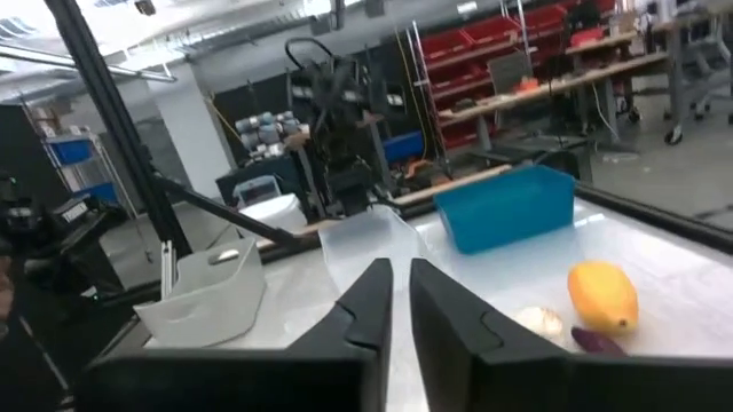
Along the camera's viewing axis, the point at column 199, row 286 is 2.1 feet out.
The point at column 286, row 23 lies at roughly 13.7 feet from the camera.
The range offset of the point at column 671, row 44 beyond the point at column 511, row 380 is 10.1 feet.
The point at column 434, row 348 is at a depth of 0.3 feet.
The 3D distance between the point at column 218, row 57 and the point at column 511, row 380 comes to 16.1 feet.
